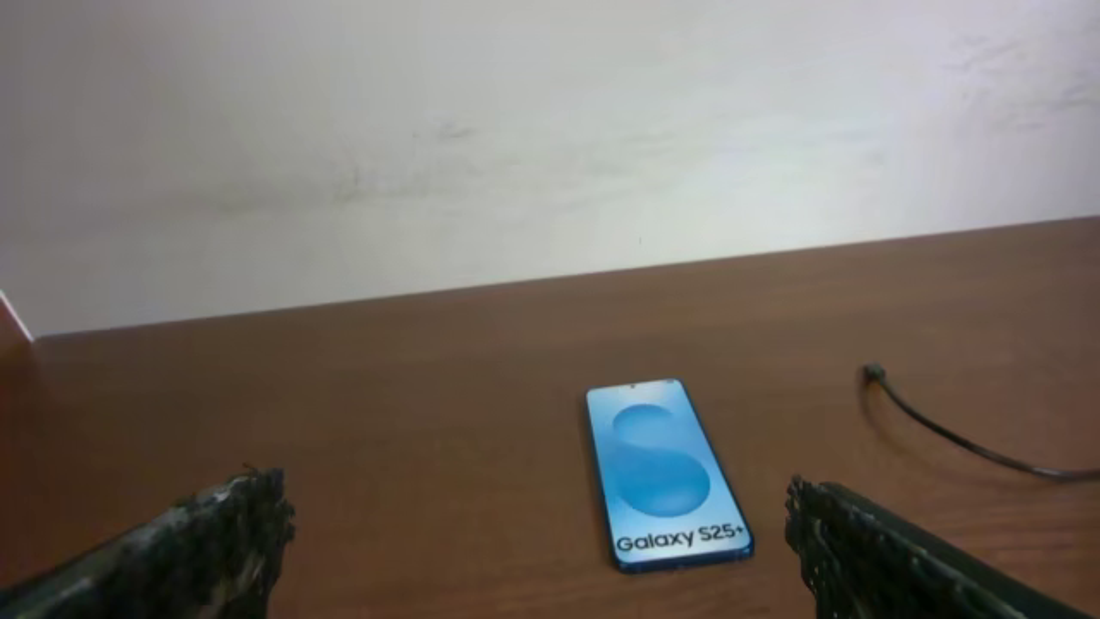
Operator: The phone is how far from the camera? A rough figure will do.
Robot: 307 mm.
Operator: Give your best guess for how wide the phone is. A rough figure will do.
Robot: 73 mm.
